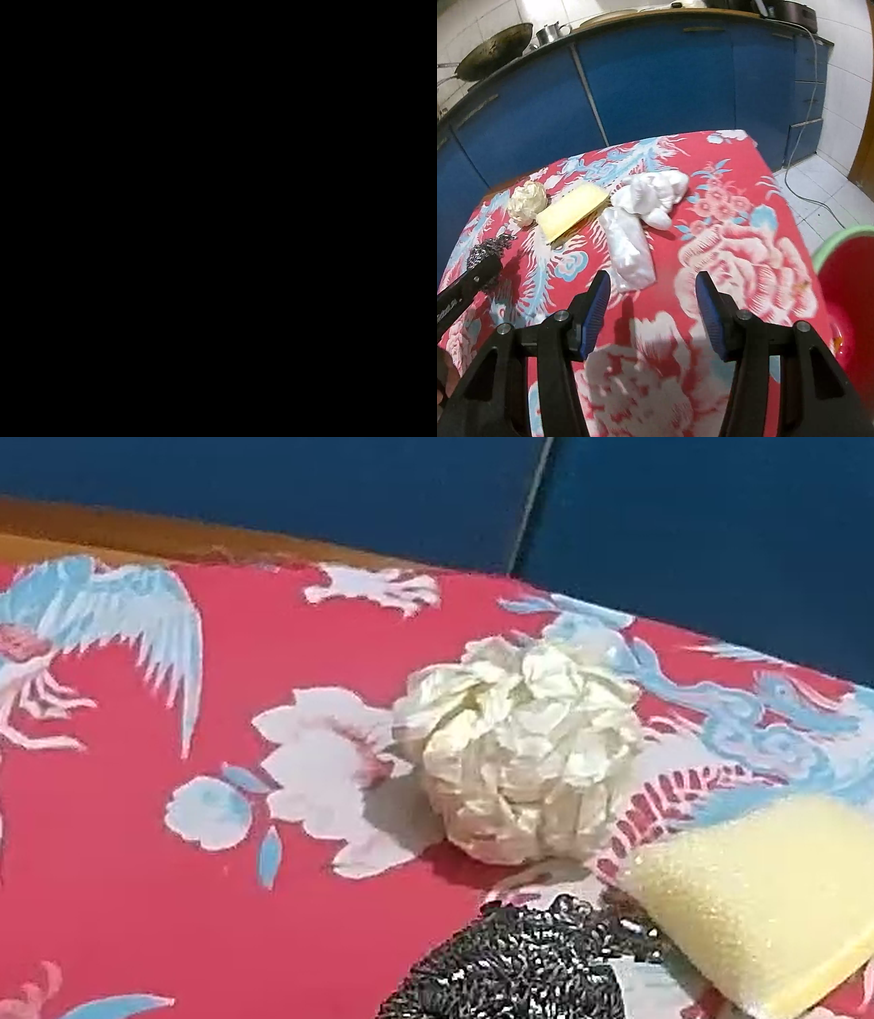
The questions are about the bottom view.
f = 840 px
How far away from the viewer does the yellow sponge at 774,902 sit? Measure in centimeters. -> 19.4 cm.
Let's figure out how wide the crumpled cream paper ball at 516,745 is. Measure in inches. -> 2.2 in.
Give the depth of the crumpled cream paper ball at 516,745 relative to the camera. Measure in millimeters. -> 180 mm.
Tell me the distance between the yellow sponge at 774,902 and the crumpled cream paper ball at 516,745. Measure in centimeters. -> 7.3 cm.
